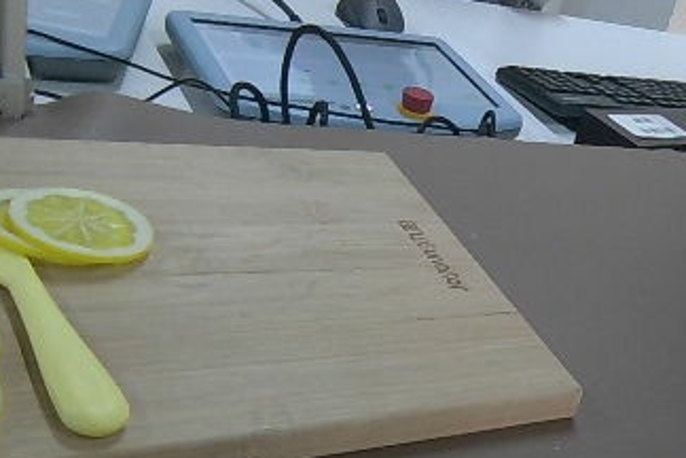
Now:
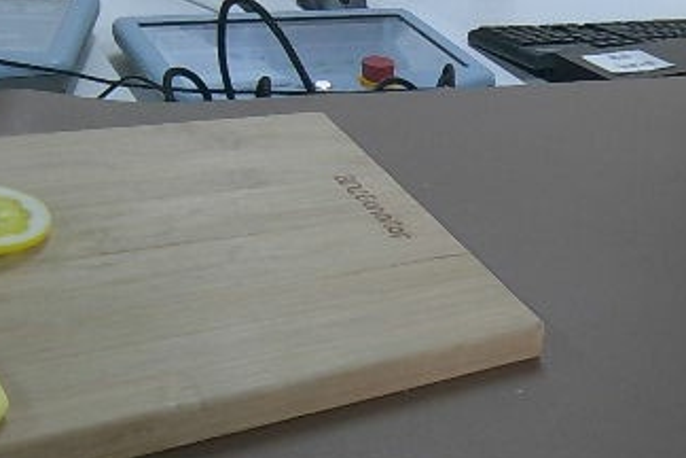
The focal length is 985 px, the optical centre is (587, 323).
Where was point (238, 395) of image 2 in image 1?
[321, 425]
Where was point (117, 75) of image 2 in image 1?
[167, 68]
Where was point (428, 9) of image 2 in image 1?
[461, 40]
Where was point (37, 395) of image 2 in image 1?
[150, 406]
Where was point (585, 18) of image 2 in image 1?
[605, 69]
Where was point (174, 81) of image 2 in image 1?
[239, 93]
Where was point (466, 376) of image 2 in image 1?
[510, 428]
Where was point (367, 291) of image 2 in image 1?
[430, 339]
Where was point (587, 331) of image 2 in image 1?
[615, 398]
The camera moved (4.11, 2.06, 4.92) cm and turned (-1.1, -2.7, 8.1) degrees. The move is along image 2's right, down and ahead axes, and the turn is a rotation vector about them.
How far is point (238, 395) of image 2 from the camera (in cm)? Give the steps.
In image 1: (321, 425)
Lens distortion: small
Without the rotation = (321, 425) rotated by (1.1, 2.7, -8.1) degrees = (386, 438)
Shift in x = 386 - 238 = 148 px
Pixels from centre = 386 - 587 = -201 px
Depth = (focal length * move right - pixels from centre * move ahead) / shift = (985 * 4.11 - (-201) * 4.92) / 148 = (4048.35 - (-988.92)) / 148 = 5037.27 / 148 = 34.0 cm
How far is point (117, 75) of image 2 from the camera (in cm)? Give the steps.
In image 1: (167, 68)
Lens distortion: small
Without the rotation = (167, 68) rotated by (1.1, 2.7, -8.1) degrees = (187, 111)
Shift in x = 187 - 117 = 70 px
Pixels from centre = 187 - 587 = -400 px
Depth = (focal length * move right - pixels from centre * move ahead) / shift = (985 * 4.11 - (-400) * 4.92) / 70 = (4048.35 - (-1968)) / 70 = 6016.35 / 70 = 85.9 cm
